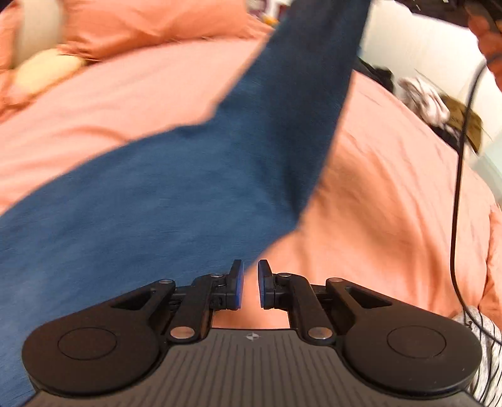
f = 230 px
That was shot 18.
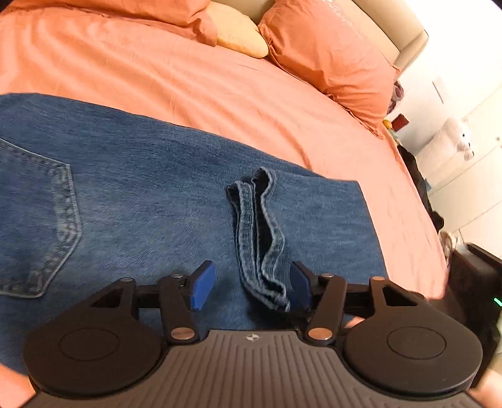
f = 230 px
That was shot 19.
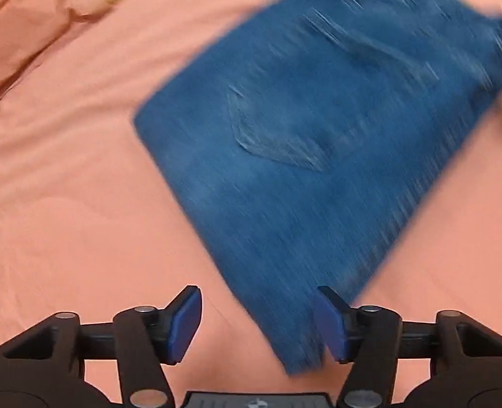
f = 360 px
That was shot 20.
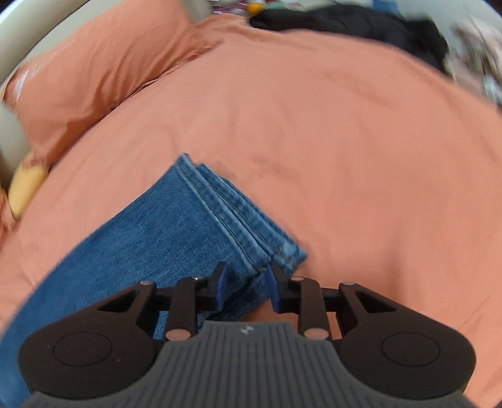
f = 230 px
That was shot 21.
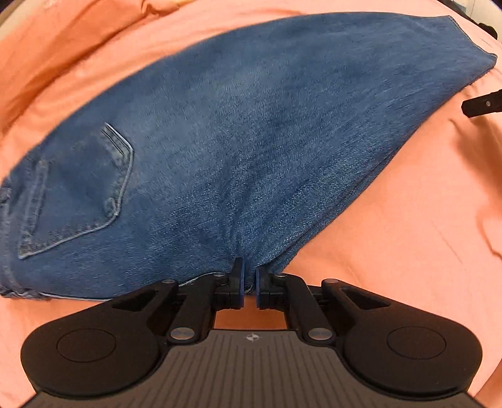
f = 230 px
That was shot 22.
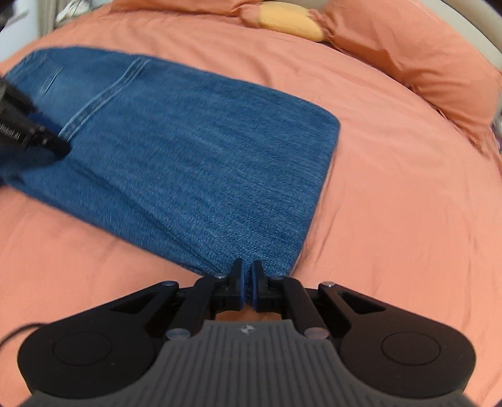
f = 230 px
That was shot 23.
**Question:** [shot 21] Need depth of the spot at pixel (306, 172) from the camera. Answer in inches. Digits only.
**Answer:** 9

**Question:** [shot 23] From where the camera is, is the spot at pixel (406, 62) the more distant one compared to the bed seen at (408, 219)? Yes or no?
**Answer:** Yes.

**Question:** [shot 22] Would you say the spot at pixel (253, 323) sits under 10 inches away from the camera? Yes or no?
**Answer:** Yes.

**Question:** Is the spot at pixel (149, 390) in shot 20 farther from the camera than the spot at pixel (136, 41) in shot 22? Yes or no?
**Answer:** No.

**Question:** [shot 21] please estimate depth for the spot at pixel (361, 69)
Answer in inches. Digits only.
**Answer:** 12

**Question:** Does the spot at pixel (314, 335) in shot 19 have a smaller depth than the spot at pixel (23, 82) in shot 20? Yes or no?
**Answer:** Yes.

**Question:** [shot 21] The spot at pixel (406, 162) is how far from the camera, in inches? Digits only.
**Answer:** 8

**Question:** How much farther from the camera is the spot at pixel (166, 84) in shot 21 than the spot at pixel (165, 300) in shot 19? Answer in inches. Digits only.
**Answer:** 16

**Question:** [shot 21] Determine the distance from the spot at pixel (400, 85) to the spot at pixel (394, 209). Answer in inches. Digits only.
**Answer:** 8

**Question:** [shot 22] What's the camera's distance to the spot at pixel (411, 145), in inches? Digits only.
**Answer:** 7

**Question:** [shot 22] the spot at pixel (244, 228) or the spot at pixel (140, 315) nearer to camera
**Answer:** spot at pixel (140, 315)

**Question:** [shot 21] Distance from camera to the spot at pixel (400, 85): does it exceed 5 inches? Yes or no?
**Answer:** Yes.

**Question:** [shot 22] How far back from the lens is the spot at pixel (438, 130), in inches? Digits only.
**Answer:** 7

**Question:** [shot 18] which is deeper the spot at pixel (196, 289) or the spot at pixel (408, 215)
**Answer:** spot at pixel (408, 215)

